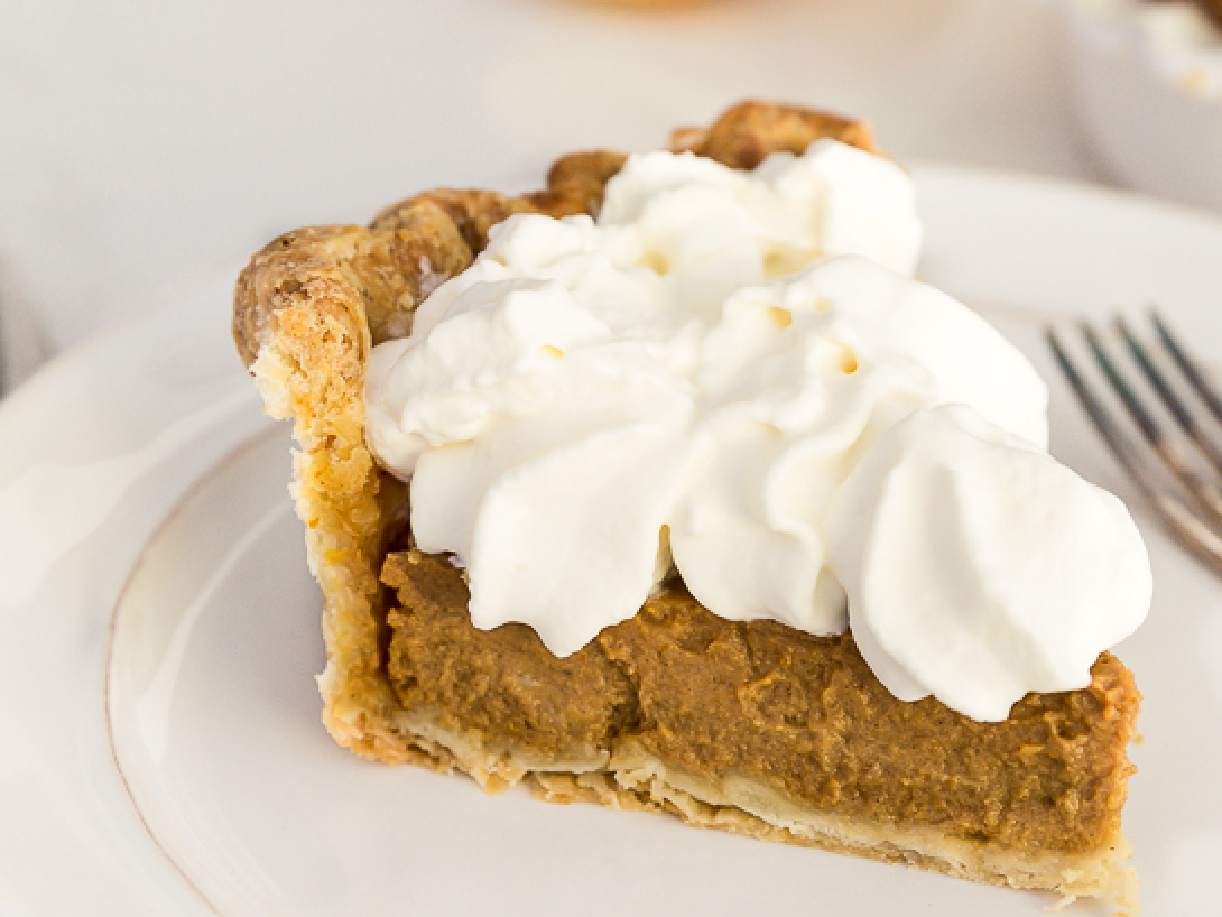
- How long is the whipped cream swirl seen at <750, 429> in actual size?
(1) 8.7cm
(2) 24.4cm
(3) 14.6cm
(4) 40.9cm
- 1
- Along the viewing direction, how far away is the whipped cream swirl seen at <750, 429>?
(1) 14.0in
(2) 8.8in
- 1
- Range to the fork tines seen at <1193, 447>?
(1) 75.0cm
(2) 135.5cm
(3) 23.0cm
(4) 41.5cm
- 4
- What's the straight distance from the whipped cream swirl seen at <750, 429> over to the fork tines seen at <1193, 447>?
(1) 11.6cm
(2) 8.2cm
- 2
